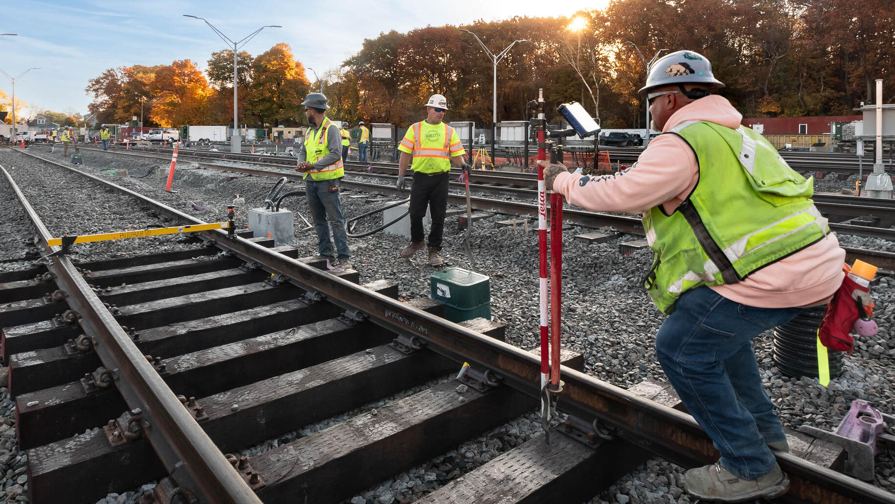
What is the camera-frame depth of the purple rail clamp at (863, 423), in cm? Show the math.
Edge pixels: (836, 431), (877, 452)
True size across the view ≈ 22.1 cm
Size in pixels = √((877 - 836)² + (452 - 431)²) = 46 px
Focal length ≈ 620 px
Depth = focal length × true size / size in pixels = 620 × 22.1 / 46 = 297.9 cm
